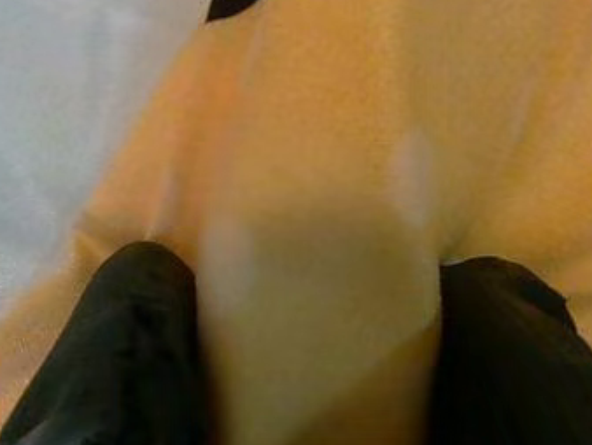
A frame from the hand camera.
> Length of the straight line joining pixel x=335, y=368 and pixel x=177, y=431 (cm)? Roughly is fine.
Roughly 2 cm.
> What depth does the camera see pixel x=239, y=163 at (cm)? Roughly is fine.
About 8 cm.
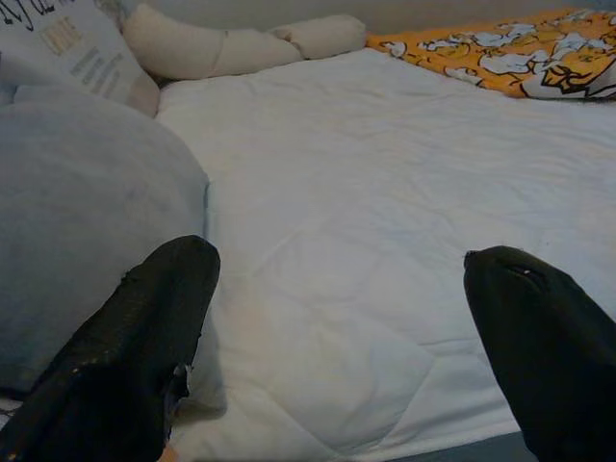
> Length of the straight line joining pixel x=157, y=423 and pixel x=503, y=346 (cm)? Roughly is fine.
Roughly 7 cm.
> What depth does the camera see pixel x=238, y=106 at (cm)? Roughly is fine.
About 92 cm.
